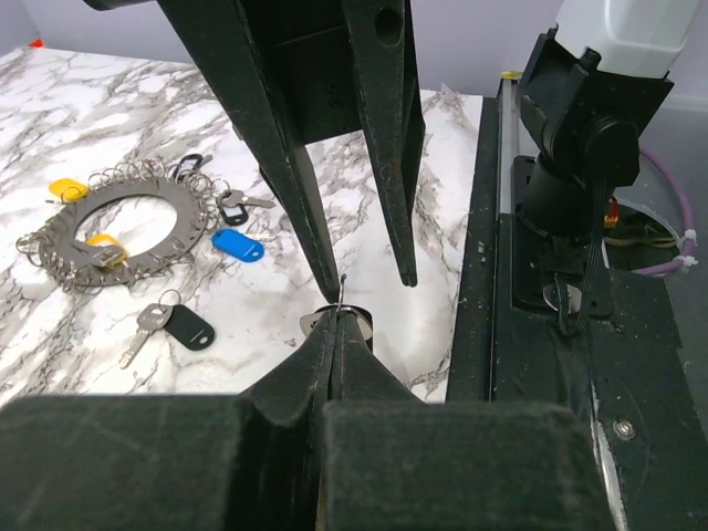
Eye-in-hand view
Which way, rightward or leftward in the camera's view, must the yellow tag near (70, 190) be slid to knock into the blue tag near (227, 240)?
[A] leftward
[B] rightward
[B]
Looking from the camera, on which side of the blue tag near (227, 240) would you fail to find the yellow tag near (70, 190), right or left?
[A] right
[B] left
[A]
